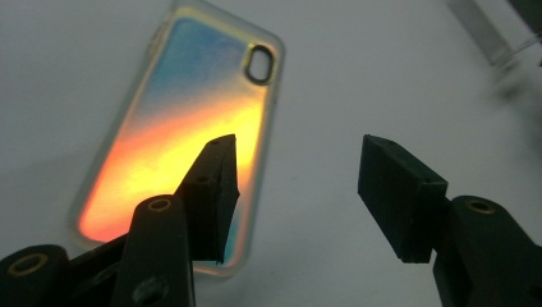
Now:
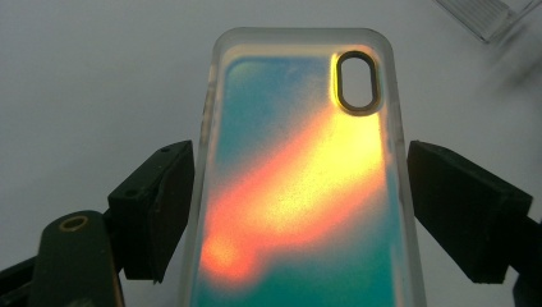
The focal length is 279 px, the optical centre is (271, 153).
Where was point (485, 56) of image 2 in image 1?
[490, 74]
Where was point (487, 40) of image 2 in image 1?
[493, 62]
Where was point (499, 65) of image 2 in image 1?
[499, 85]
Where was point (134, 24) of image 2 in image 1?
out of view
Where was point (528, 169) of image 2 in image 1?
[516, 168]
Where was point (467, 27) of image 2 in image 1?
[479, 48]
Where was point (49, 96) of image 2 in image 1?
out of view
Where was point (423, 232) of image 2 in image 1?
hidden
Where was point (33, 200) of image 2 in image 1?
[124, 64]
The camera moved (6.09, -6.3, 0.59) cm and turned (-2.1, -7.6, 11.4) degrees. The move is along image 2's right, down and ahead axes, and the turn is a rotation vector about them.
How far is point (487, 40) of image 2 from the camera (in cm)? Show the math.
Same point in image 1: (493, 62)
Lens distortion: small
Corrected for the turn = (493, 62) rotated by (2.1, 7.6, -11.4) degrees = (537, -14)
Disparity in y = -14 - 40 = -54 px
Pixels from centre = -14 - 153 = -167 px
Depth = (focal length · move down - pixels from centre · move ahead) / disparity = (279 · (-6.3) - (-167) · 0.59) / (-54) = (-1757.7 - (-98.53)) / (-54) = -1659.17 / (-54) = 30.7 cm
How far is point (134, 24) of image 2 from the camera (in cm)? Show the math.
Same point in image 1: out of view, so can't triangulate
Depth by eye ≈ 20.3 cm
